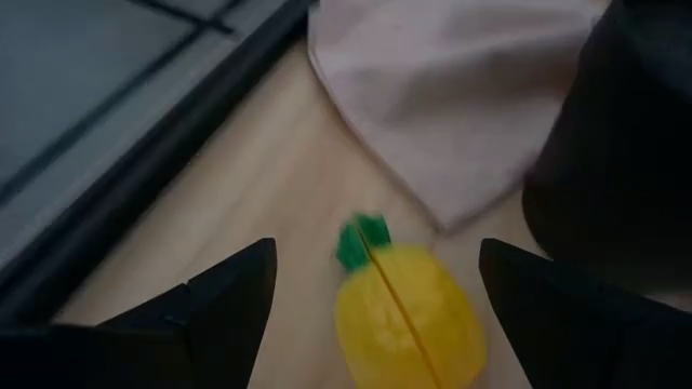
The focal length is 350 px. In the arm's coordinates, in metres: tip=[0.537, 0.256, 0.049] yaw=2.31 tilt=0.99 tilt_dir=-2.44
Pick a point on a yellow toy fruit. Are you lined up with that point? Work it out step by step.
Yellow toy fruit: pixel (409, 317)
Where the gripper would land, going straight down: (377, 270)
Gap right in the image: about 0.009 m
Gap up in the image: about -0.016 m
Image right, in the arm's axes = (cos(yaw), sin(yaw)) = (cos(2.31), sin(2.31)) = (-0.674, 0.739)
Image up, in the arm's axes = (-sin(yaw), cos(yaw)) = (-0.739, -0.674)
Move = gap right * image right + gap up * image up = 0.009 * (-0.674, 0.739) + (-0.016) * (-0.739, -0.674) = (0.006, 0.017) m
New position = tip + move = (0.537, 0.256) + (0.006, 0.017) = (0.543, 0.273) m
Length of the move = sqrt(0.006^2 + 0.017^2) = 0.018 m
Lined up (within 0.02 m)? 0.018 < 0.02, so yes
